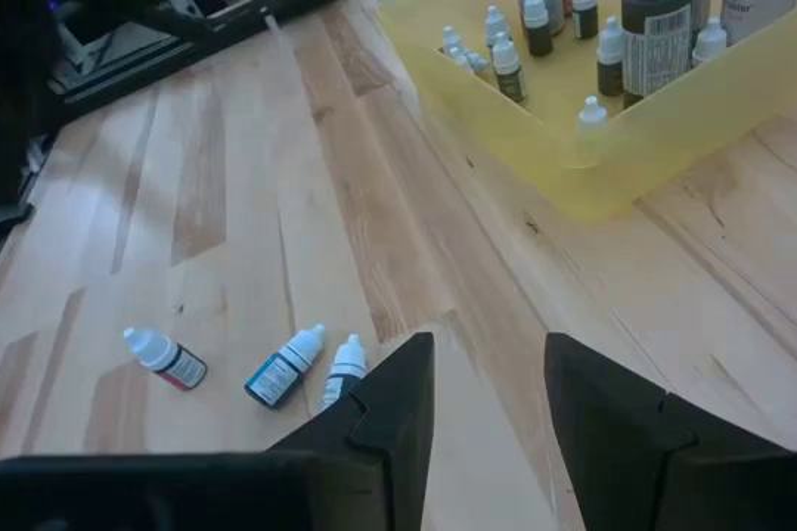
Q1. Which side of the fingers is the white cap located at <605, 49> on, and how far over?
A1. Right: 8.9 centimetres.

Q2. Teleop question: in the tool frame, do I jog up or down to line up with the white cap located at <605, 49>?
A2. Up.

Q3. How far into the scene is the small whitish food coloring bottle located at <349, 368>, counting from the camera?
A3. 22.6 centimetres.

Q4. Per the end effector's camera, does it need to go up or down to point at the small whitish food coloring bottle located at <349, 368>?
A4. Down.

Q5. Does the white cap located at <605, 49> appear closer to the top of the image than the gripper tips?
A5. Yes.

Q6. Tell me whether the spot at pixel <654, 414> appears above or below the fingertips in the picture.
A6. Below.

